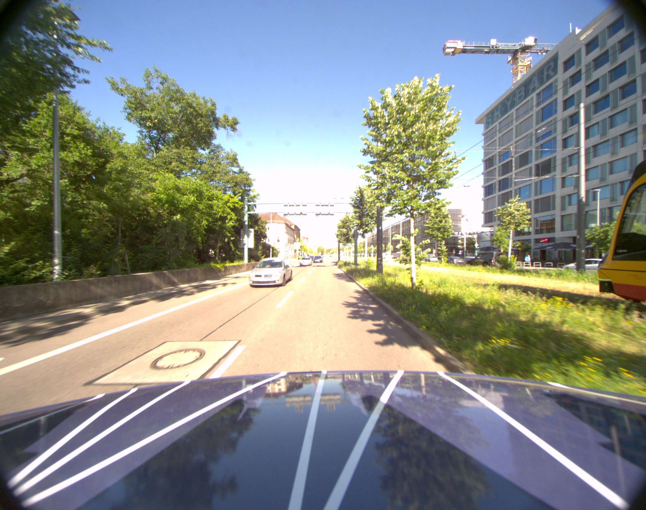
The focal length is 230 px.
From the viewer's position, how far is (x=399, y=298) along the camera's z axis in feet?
21.4

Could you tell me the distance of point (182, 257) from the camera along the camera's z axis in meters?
15.0

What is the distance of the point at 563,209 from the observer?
3350cm

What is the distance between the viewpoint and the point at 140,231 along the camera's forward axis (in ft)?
45.8

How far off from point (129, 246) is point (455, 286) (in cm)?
1787

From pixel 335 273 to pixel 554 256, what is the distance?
4021cm

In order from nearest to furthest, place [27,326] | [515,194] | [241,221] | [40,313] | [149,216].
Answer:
[27,326]
[40,313]
[149,216]
[241,221]
[515,194]

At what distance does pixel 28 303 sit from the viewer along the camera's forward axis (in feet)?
18.6

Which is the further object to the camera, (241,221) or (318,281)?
(241,221)

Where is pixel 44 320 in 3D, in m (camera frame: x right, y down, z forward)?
(-7.33, 1.64, 5.95)

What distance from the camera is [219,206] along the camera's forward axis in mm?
18116

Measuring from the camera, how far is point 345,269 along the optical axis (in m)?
21.3

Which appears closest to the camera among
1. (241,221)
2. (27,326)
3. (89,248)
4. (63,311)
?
(27,326)

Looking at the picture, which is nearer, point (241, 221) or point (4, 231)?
point (4, 231)

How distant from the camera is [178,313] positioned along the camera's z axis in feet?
23.0

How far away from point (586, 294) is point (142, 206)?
20.6 metres

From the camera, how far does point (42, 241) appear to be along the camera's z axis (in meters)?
7.83

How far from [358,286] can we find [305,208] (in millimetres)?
14236

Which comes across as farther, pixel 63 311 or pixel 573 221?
pixel 63 311

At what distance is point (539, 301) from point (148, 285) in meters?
14.1

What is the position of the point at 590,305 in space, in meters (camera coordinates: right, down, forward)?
(7.61, 1.36, 6.48)

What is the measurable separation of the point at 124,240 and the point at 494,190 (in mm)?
62563

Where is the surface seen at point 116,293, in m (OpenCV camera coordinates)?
(-7.39, 1.30, 8.06)
